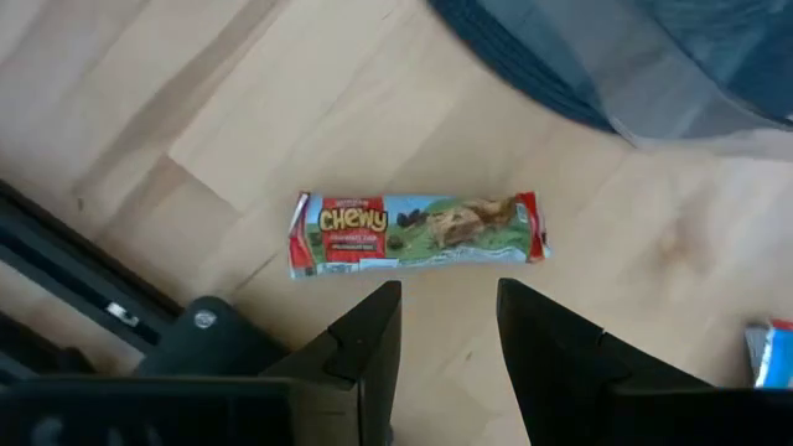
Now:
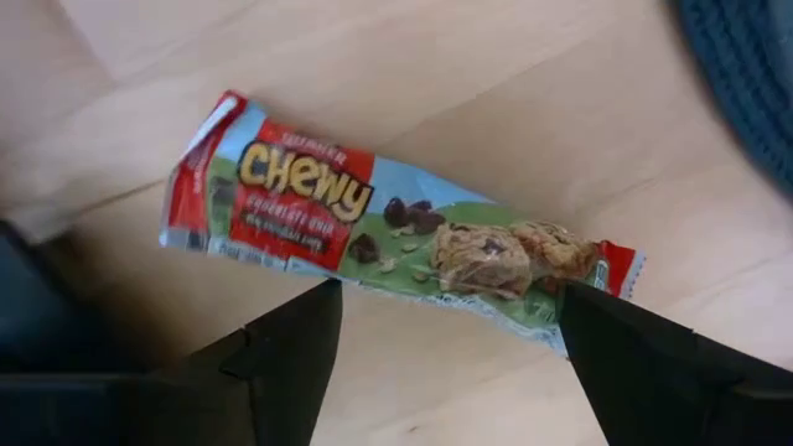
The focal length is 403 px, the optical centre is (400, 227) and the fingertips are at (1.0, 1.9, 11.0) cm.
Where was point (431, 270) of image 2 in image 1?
[432, 240]
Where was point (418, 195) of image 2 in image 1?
[410, 207]
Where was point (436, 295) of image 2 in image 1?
[440, 253]
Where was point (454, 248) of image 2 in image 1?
[439, 224]
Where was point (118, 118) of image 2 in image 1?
[245, 230]
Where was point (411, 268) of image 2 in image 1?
[422, 242]
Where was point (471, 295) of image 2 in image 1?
[457, 245]
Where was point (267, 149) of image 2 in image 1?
[329, 211]
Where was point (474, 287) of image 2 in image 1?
[457, 240]
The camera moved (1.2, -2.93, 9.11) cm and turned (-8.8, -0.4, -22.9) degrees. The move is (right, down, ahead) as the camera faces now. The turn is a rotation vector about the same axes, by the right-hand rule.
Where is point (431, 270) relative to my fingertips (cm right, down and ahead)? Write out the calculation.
In image 1: (432, 240)
Lens distortion: small
Corrected for the turn = (432, 240) rotated by (8.8, 0.4, 22.9) degrees = (440, 192)
Parallax in y = 192 − 270 = -78 px
Pixels from centre = 192 − 227 = -35 px
Depth = (focal length × move down − pixels from centre × move ahead) ÷ parallax = (403 × (-2.93) − (-35) × 9.11) ÷ (-78) = (-1180.79 − (-318.85)) ÷ (-78) = -861.94 ÷ (-78) = 11.1 cm
Right of the camera = (x − centre x) × depth ÷ focal length = (431 − 400) × 11.1 ÷ 403 = 0.9 cm
Down from the camera = (y − centre y) × depth ÷ focal length = (270 − 227) × 11.1 ÷ 403 = 1.2 cm
From the fingertips = (right, down, depth) − fingertips = (0.9, 1.2, 11.1) − (1.0, 1.9, 11.0) = (-0.1, -0.7, 0.1) cm
Between the fingers? yes
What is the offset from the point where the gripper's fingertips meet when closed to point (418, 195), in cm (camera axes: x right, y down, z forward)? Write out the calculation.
In image 1: (410, 207)
Lens distortion: small
Corrected for the turn = (410, 207) rotated by (8.8, 0.4, 22.9) degrees = (432, 152)
Parallax in y = 152 − 195 = -43 px
Pixels from centre = 152 − 227 = -75 px
Depth = (focal length × move down − pixels from centre × move ahead) ÷ parallax = (403 × (-2.93) − (-75) × 9.11) ÷ (-43) = (-1180.79 − (-683.25)) ÷ (-43) = -497.54 ÷ (-43) = 11.6 cm
Right of the camera = (x − centre x) × depth ÷ focal length = (418 − 400) × 11.6 ÷ 403 = 0.5 cm
Down from the camera = (y − centre y) × depth ÷ focal length = (195 − 227) × 11.6 ÷ 403 = -0.9 cm
From the fingertips = (right, down, depth) − fingertips = (0.5, -0.9, 11.6) − (1.0, 1.9, 11.0) = (-0.5, -2.8, 0.6) cm
Between the fingers? no
